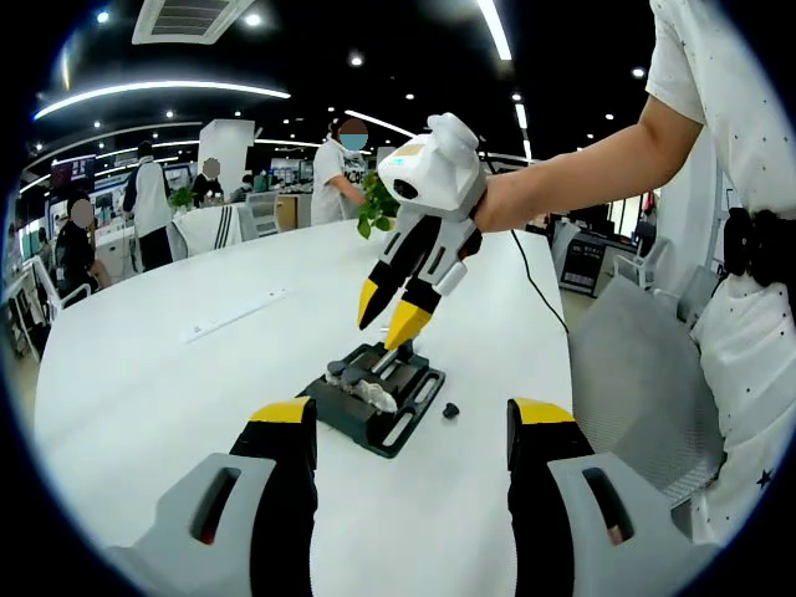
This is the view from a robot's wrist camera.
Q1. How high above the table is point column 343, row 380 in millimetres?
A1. 55mm.

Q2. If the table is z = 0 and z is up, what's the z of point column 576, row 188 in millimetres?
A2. 267mm.

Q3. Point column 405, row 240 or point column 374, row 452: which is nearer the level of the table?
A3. Point column 374, row 452.

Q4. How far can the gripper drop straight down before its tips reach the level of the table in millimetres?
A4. 145mm.

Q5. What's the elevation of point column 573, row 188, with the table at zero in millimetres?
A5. 266mm.

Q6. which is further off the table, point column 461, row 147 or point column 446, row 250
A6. Point column 461, row 147.

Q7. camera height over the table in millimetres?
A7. 243mm.

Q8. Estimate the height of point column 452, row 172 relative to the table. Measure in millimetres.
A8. 257mm.

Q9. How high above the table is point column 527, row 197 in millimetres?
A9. 247mm.

